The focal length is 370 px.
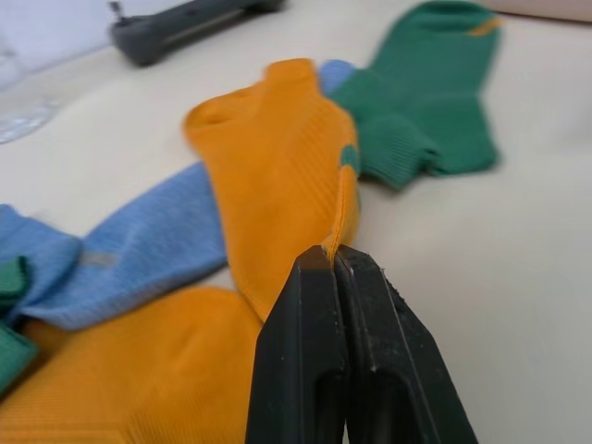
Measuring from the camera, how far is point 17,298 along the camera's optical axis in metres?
0.144

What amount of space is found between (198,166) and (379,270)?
145mm

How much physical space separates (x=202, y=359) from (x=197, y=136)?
0.483 feet

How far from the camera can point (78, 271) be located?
0.527 ft

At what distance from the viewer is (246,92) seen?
253 millimetres

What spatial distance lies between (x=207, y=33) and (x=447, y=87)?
0.981 ft

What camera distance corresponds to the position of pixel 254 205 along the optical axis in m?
0.162

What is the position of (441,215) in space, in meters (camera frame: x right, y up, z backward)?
(0.061, 0.002, -0.153)

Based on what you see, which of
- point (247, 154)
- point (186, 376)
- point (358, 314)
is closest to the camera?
point (358, 314)

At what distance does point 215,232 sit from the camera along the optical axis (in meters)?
0.161

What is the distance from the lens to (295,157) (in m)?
0.175

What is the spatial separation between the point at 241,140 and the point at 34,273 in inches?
4.65

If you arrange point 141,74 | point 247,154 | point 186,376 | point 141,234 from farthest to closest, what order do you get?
point 141,74 → point 247,154 → point 141,234 → point 186,376

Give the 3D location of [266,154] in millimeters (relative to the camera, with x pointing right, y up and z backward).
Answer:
(-15, 34, -190)

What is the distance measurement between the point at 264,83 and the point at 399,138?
0.111 meters

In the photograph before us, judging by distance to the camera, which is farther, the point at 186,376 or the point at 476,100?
the point at 476,100

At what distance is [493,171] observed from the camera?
16.7 centimetres

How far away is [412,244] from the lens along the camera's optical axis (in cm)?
14.5

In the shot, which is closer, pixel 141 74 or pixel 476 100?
pixel 476 100

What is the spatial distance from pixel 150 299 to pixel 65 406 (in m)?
0.042

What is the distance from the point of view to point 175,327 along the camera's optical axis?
130mm

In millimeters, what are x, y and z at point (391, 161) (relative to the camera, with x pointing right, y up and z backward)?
(42, 26, -162)

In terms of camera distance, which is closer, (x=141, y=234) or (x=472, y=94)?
(x=141, y=234)
